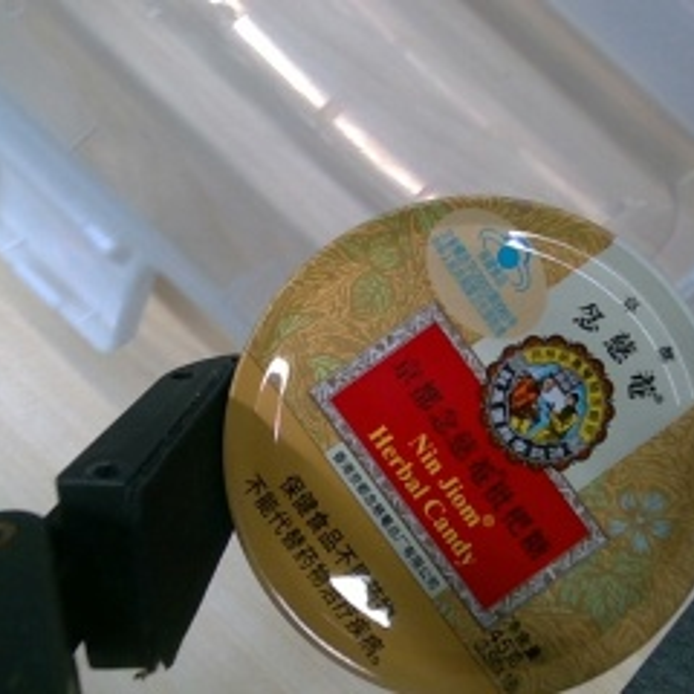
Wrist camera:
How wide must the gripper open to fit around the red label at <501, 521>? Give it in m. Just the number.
0.012
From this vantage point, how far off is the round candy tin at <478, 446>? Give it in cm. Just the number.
7.3
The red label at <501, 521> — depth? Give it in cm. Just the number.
7.3
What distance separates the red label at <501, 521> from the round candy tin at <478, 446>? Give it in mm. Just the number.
9
